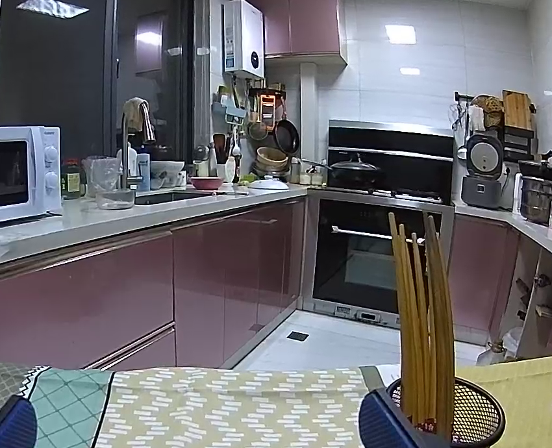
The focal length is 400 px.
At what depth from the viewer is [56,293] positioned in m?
0.789

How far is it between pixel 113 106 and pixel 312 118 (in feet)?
4.997

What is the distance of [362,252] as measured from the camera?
7.957ft

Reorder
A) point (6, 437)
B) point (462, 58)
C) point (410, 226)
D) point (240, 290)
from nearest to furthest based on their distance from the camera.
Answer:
1. point (6, 437)
2. point (240, 290)
3. point (410, 226)
4. point (462, 58)

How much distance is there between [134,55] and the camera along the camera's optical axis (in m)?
1.895

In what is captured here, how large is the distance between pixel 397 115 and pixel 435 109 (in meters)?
0.286

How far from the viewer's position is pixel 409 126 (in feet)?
8.697

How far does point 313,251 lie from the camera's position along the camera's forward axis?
251.3cm

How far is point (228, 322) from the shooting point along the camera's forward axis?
1654 mm

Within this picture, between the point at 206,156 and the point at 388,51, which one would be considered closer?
the point at 206,156

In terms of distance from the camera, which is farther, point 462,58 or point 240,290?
point 462,58

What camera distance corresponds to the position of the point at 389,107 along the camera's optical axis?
8.957 ft

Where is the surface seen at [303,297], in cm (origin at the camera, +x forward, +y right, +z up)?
(256.8, 18.4, -46.6)

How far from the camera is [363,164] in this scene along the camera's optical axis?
2.532 m

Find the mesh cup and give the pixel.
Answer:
(464, 435)

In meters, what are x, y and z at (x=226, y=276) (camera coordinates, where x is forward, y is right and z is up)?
(1.596, -0.197, -0.213)

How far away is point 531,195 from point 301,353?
58.31 inches

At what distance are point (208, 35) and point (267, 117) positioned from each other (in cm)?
76.1
